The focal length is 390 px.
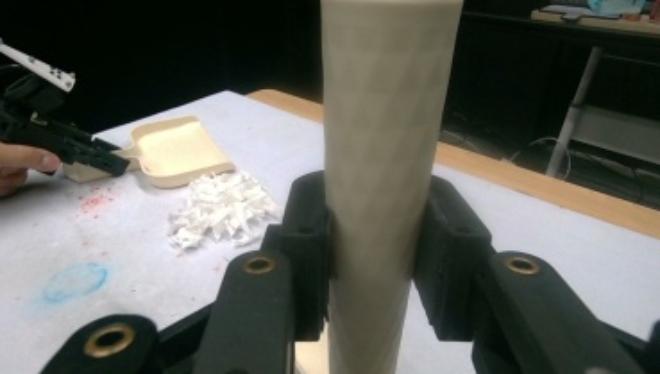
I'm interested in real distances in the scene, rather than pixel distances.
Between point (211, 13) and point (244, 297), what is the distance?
1.41m

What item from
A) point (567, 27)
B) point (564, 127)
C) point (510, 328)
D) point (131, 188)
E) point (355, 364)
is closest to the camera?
point (510, 328)

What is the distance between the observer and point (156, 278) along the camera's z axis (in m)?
0.34

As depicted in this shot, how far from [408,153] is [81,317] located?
33.1cm

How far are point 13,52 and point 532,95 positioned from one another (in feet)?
5.78

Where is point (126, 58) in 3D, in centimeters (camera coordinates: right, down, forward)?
(-56.4, -35.7, 108.8)

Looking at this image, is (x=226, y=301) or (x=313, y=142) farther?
(x=313, y=142)

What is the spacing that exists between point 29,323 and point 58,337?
0.107 feet

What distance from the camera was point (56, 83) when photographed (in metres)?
0.41

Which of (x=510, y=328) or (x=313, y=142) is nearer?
(x=510, y=328)

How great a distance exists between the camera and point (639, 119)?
1.40 meters

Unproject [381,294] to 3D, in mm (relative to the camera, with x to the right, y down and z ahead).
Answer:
(12, 26, 92)

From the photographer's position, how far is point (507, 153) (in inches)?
72.79

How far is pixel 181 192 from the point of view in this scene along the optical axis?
17.91 inches

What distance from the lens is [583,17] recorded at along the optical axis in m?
1.06

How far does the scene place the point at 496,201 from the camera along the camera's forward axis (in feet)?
1.43

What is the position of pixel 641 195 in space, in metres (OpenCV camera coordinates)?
(1.326, 0.038, 1.617)

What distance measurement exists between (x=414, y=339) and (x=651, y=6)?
1.24 meters

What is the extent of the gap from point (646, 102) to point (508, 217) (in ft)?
4.51

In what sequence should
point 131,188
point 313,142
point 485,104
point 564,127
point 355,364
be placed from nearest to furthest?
point 355,364
point 131,188
point 313,142
point 564,127
point 485,104

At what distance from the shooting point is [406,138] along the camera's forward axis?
0.237 feet

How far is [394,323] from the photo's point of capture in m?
0.10

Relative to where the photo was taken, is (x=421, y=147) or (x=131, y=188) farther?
(x=131, y=188)
